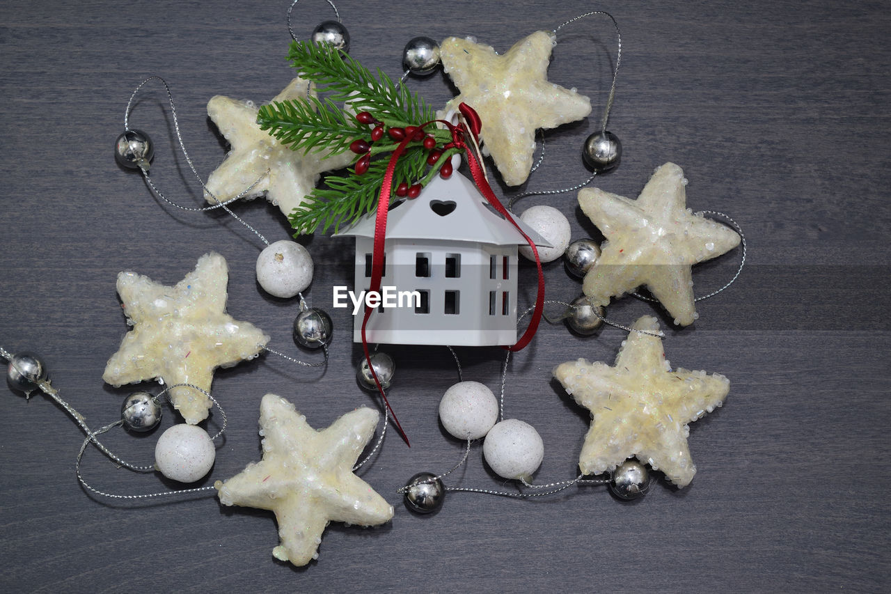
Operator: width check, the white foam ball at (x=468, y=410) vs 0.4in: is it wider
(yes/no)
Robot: yes
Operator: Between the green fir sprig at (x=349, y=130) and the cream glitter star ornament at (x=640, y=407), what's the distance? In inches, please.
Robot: ~5.6in
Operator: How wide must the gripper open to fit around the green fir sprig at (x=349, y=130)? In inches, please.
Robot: ~2.3in
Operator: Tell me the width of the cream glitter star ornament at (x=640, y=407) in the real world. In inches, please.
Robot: ~2.2in
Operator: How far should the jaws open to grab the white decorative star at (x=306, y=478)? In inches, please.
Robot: ~2.4in
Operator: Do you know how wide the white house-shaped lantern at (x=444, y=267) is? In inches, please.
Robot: ~2.4in
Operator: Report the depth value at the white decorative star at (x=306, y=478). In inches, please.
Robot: ~13.0in
